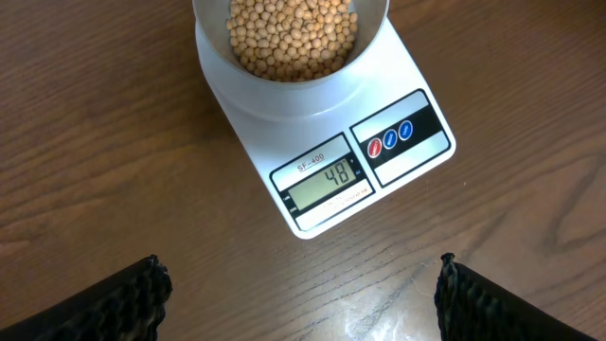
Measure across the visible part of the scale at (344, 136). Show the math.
Real size ~ 15.1 cm
Edges: (240, 138), (404, 47)
Apparent size = sqrt((404 - 240)**2 + (138 - 47)**2) = 188 px
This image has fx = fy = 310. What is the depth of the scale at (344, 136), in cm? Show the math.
Distance = focal length * real size / apparent size = 310 * 15.1 / 188 = 24.9 cm
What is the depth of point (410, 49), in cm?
27.0
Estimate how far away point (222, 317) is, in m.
0.254
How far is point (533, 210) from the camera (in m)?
0.263
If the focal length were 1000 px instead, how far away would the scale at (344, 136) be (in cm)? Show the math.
Distance = focal length * real size / apparent size = 1000 * 15.1 / 188 = 80.3 cm
